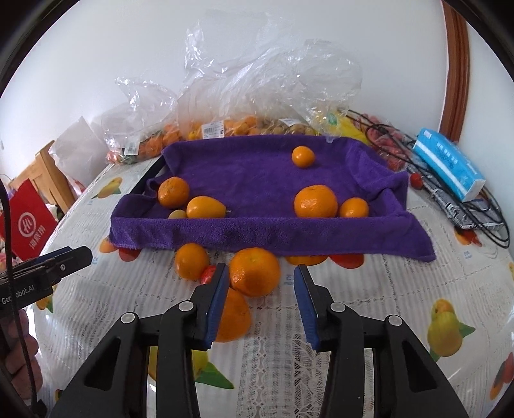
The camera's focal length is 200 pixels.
If I crop a thin strip at a time from the right side, which of the large orange at column 316, row 201 or the oval orange fruit at column 206, row 208 stays in the picture longer?
The oval orange fruit
If this shot were printed on clear film and looked at from the back, would the large orange at column 316, row 201 appear on the left or right of the oval orange fruit at column 206, row 208?
Left
